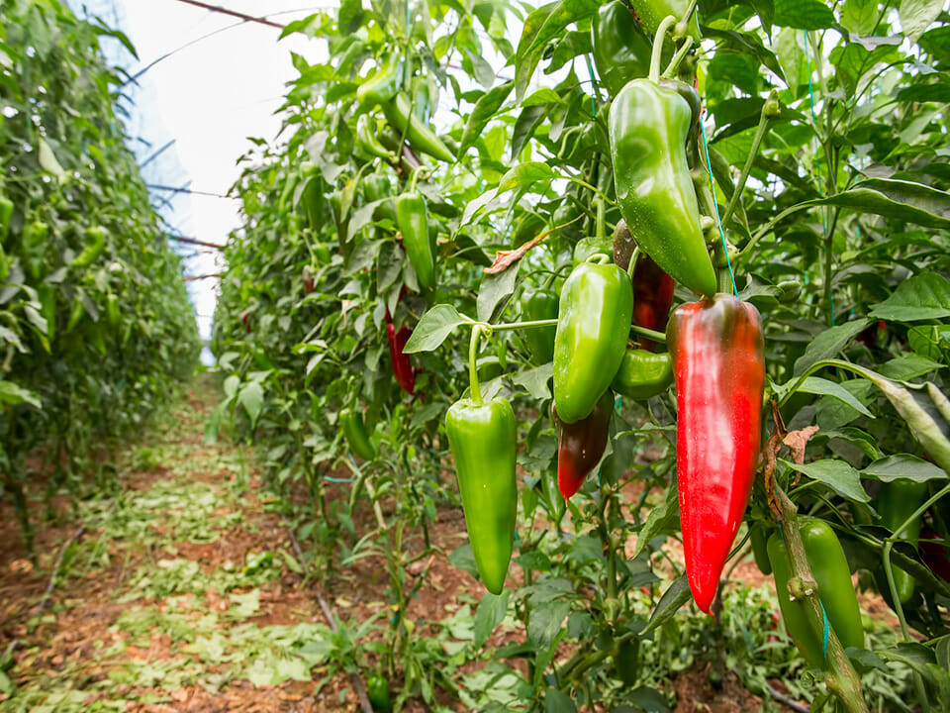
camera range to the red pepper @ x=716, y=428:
30 cm
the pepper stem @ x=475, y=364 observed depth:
40 cm
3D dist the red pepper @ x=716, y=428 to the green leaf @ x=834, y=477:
9 cm
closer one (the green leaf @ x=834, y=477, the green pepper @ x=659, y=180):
the green pepper
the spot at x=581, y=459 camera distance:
38 cm
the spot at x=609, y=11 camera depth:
40 cm
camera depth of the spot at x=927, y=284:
44 cm
